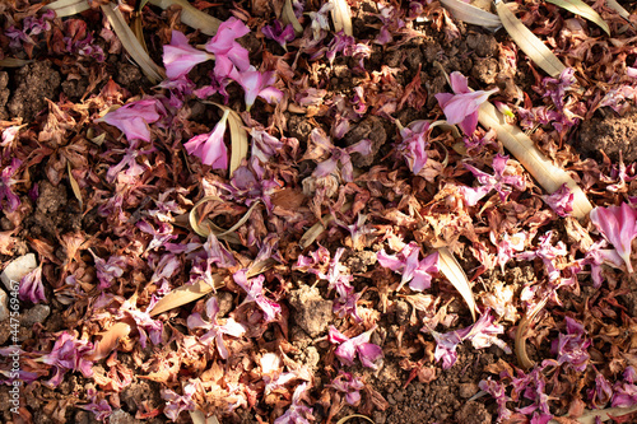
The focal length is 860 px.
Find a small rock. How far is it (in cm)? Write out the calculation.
Pixel: (311, 310)
Edges: (301, 287), (321, 331)
Apparent span = √((321 − 301)² + (331 − 287)²) = 48 px
Actual span ≈ 2.9 cm
Depth = focal length × actual span ÷ apparent span = 860 × 2.9 ÷ 48 = 52.0 cm
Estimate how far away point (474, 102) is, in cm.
51.4
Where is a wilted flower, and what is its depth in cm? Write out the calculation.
Pixel: (470, 332)
Edges: (435, 353), (503, 327)
Apparent span = √((503 − 435)² + (353 − 327)²) = 73 px
Actual span ≈ 4.4 cm
Depth = focal length × actual span ÷ apparent span = 860 × 4.4 ÷ 73 = 51.8 cm
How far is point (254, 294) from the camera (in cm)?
51.3
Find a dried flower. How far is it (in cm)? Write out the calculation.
Pixel: (135, 117)
Edges: (94, 121), (164, 111)
Apparent span = √((164 − 94)² + (121 − 111)²) = 71 px
Actual span ≈ 4.3 cm
Depth = focal length × actual span ÷ apparent span = 860 × 4.3 ÷ 71 = 52.1 cm
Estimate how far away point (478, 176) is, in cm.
52.2
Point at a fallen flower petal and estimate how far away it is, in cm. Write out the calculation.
Pixel: (463, 103)
Edges: (456, 71), (468, 134)
Apparent span = √((468 − 456)² + (134 − 71)²) = 64 px
Actual span ≈ 3.8 cm
Depth = focal length × actual span ÷ apparent span = 860 × 3.8 ÷ 64 = 51.1 cm
